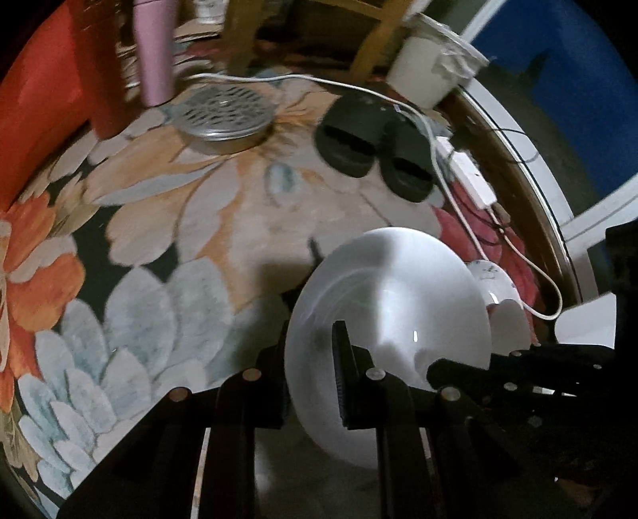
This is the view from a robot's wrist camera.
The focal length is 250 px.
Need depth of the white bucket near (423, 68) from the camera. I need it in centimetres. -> Estimated at 42.5 centimetres.
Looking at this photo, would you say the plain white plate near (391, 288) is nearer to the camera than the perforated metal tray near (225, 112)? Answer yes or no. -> Yes
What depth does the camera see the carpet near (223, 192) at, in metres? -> Roughly 0.259 metres from the viewpoint.
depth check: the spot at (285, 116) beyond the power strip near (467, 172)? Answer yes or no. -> No
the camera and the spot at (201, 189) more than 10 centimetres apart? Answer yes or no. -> Yes
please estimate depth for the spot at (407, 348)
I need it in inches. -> The spot at (407, 348) sits about 5.5 inches away.
